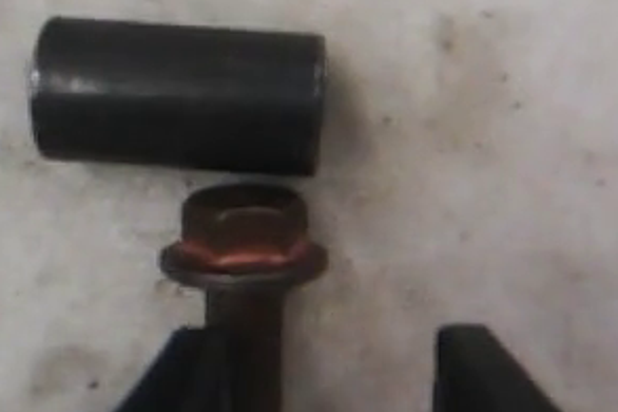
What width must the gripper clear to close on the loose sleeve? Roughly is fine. 16 mm
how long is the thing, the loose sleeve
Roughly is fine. 34 mm
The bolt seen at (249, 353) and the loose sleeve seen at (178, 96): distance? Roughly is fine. 32 mm
